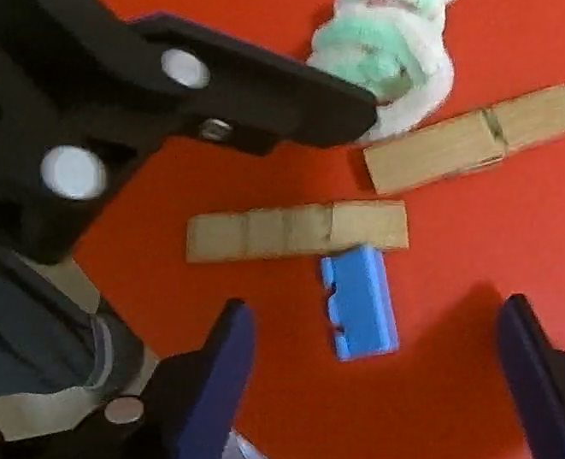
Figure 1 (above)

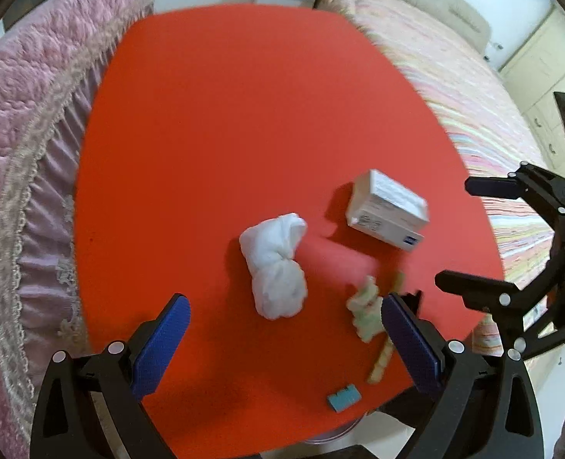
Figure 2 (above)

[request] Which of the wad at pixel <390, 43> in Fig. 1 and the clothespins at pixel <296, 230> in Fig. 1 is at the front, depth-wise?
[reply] the wad
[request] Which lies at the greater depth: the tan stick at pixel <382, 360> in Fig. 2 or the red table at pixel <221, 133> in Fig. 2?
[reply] the red table
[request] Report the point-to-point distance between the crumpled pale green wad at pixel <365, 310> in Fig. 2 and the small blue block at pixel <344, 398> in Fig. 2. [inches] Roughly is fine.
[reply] 3 inches
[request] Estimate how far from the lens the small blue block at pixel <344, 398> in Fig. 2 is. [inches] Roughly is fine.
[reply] 6 inches
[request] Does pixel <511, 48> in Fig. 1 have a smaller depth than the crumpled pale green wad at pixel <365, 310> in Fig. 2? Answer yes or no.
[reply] yes
